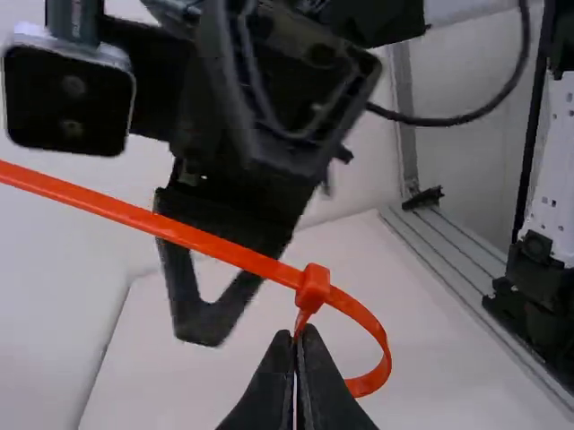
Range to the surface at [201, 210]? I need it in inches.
~6.0in
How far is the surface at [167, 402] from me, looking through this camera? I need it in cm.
~56.1cm
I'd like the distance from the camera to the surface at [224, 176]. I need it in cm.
~16.0cm
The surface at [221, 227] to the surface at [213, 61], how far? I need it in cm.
~7.4cm
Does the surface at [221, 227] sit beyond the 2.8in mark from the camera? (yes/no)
Yes
